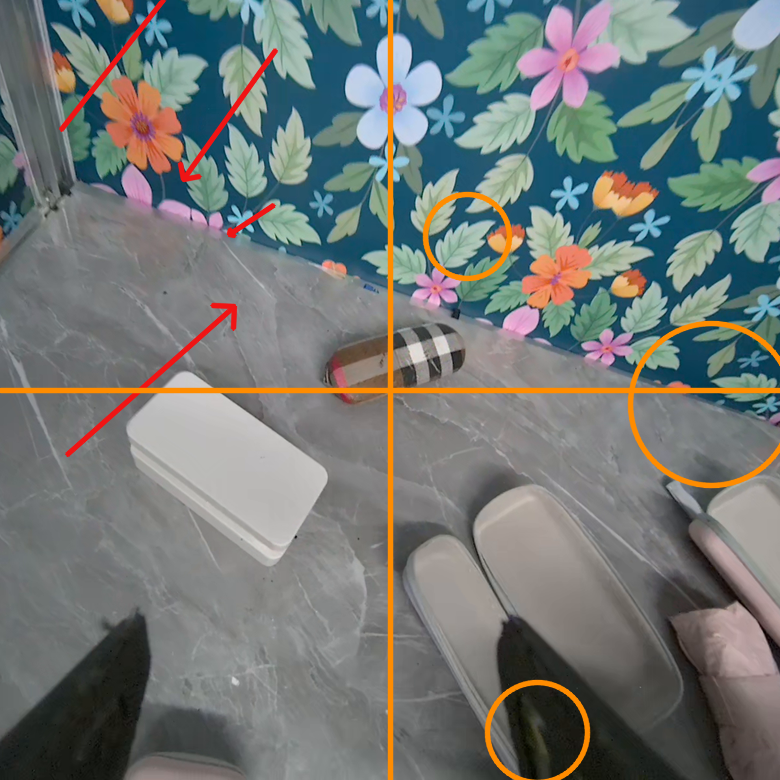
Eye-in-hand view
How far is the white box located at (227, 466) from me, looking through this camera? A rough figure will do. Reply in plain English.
As far as I can tell, the white box located at (227, 466) is 31 centimetres from the camera.
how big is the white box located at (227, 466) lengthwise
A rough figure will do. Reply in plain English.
In the real world, the longest dimension of the white box located at (227, 466) is about 14 centimetres.
